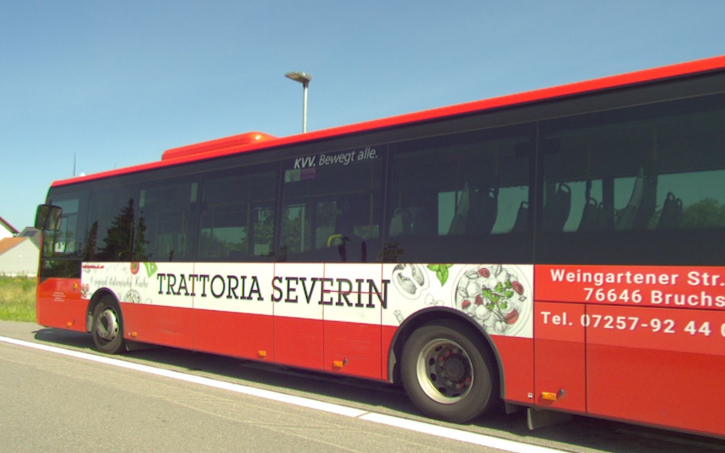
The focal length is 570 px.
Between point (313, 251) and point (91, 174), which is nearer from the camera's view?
point (313, 251)

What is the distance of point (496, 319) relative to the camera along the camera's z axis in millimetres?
5030

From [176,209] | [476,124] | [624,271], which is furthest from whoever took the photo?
[176,209]

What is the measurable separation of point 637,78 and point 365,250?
278 centimetres

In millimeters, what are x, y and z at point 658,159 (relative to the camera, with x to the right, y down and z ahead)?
(3178, -695, 6480)

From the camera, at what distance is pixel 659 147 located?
21.3ft

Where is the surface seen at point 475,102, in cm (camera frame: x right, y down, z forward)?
(104, -112, 545)

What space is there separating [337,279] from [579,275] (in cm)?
243

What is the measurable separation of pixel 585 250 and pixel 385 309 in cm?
194

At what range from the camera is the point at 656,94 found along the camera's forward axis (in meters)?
4.49

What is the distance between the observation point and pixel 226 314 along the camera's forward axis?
7069 millimetres

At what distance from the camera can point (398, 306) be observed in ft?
18.5

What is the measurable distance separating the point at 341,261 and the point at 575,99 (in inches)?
105

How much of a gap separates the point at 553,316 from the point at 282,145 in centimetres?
364

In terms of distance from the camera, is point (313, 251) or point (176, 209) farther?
point (176, 209)

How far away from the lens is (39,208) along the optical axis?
32.7ft

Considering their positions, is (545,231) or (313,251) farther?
(313,251)

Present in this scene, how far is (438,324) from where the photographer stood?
20.2 feet

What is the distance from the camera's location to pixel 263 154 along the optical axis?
23.1 ft

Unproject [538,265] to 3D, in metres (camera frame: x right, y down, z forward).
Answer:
(1.45, 0.32, 4.88)

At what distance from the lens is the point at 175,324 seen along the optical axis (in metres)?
7.64

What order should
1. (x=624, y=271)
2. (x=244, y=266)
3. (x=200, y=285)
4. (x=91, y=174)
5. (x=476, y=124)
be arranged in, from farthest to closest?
(x=91, y=174)
(x=200, y=285)
(x=244, y=266)
(x=476, y=124)
(x=624, y=271)

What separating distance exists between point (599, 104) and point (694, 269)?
1.45 m
